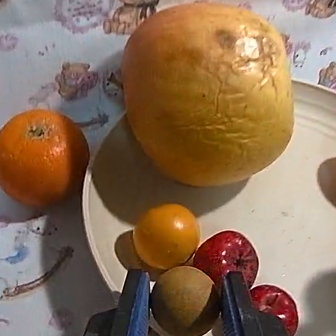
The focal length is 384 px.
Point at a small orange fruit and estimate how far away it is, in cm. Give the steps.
Pixel: (165, 235)
Edge pixels: (134, 247), (199, 226)
Size in the image = √((199 − 134)² + (247 − 226)²) = 68 px
Physical size ≈ 2.8 cm
Distance from the camera = focal length × physical size ÷ size in the image = 384 × 2.8 ÷ 68 = 15.8 cm
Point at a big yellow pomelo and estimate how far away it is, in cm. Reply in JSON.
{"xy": [211, 94], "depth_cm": 14.0}
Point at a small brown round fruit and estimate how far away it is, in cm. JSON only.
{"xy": [186, 303], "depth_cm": 11.5}
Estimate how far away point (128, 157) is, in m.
0.192
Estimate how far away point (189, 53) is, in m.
0.139
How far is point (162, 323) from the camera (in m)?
0.117
